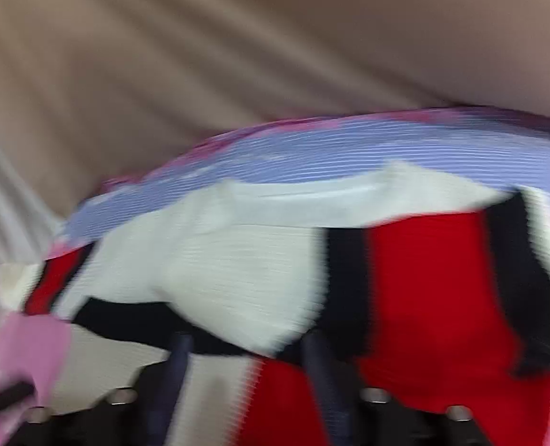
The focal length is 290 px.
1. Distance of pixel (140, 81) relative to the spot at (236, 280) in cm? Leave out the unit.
43.7
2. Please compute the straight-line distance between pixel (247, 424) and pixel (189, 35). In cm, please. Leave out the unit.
50.5
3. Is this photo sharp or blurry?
Blurry
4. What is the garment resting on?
The garment is resting on a blue and white striped fabric.
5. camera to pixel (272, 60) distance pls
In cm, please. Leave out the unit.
41.1
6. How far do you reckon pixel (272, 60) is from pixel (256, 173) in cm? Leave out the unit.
19.1
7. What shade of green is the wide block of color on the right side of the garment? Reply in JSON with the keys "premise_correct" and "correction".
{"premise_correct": false, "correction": "The wide block of color on the right side of the garment is red, not green."}
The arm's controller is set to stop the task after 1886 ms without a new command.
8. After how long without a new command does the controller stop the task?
1886 ms
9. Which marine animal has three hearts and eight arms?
An octopus
